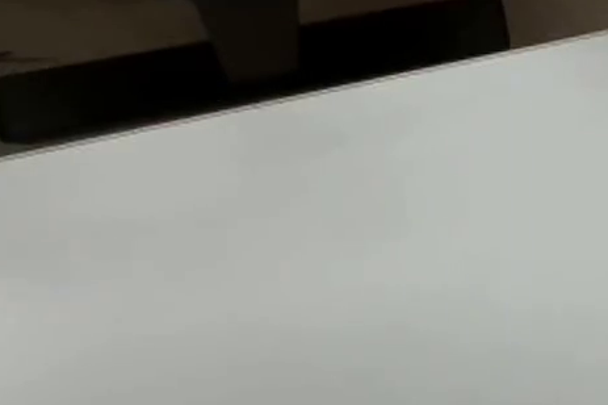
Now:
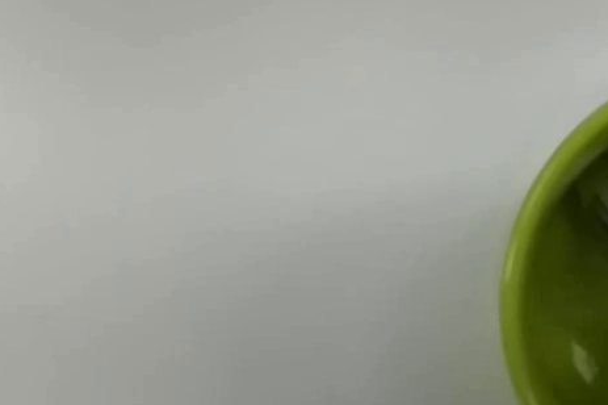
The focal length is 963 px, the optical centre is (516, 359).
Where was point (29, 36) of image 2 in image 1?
out of view
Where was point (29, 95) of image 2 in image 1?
out of view
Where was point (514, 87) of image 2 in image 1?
out of view
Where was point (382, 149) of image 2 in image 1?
out of view
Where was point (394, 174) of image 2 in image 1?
out of view
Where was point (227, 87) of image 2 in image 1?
out of view
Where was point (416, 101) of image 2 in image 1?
out of view
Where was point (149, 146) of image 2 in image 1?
out of view
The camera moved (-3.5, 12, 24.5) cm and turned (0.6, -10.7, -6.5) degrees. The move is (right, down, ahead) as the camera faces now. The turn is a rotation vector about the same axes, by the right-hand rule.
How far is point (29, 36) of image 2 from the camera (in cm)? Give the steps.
Match in image 1: out of view, so can't triangulate
Depth by eye ≈ 25.9 cm
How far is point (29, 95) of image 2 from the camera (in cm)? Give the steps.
Match in image 1: out of view, so can't triangulate
Depth by eye ≈ 26.1 cm
